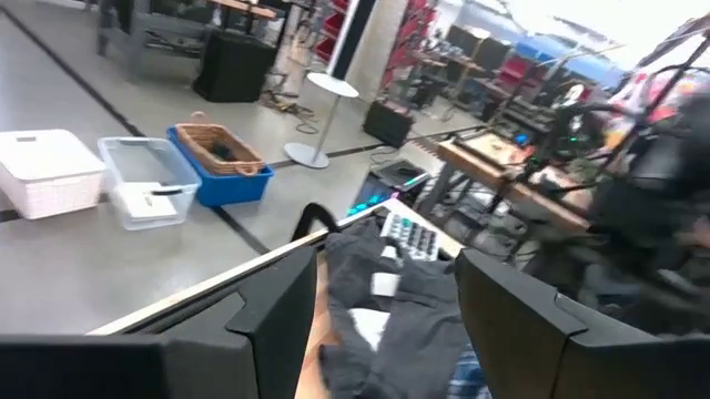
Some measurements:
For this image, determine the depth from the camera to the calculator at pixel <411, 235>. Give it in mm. 790 mm
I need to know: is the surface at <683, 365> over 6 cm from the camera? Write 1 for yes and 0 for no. 0
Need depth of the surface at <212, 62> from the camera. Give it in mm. 3050 mm
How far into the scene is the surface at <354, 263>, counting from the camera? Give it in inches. 23 in
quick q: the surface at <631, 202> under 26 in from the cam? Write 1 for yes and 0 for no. 1
